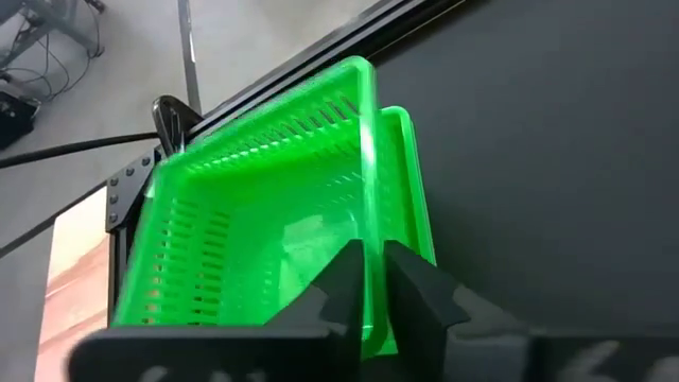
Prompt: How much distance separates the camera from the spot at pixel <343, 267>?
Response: 8.2 centimetres

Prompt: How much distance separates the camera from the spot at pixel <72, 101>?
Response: 234.7 centimetres

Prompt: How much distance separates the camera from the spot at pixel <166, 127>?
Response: 34.0 centimetres

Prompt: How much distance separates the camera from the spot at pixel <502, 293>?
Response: 19.2 centimetres

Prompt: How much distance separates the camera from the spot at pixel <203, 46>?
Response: 190.4 centimetres

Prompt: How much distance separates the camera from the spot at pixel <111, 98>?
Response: 214.1 centimetres

